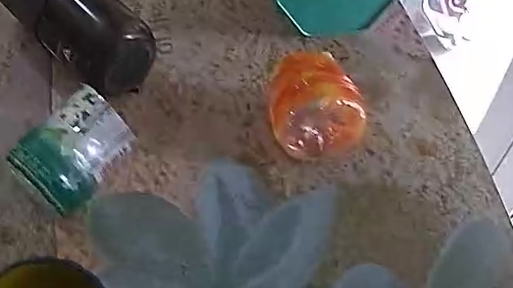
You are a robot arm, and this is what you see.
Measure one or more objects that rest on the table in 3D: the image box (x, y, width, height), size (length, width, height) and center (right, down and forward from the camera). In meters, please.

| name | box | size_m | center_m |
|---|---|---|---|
| orange plastic jar | [267, 51, 100, 108] | [0.062, 0.057, 0.066] | [0.038, -0.025, 0.376] |

